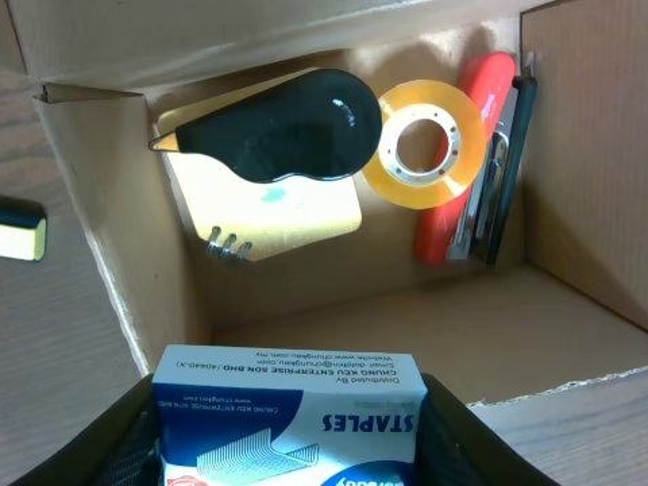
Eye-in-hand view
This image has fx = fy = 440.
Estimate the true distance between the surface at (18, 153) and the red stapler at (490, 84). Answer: Roughly 22.0 cm.
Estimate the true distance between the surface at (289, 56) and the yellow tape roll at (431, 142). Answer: Roughly 8.3 cm.
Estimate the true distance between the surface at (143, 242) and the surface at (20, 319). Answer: Roughly 12.8 cm.
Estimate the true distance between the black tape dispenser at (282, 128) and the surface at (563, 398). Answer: Roughly 25.5 cm.
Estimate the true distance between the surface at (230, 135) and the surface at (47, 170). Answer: Roughly 9.7 cm.
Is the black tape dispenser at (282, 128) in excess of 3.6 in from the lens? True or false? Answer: true
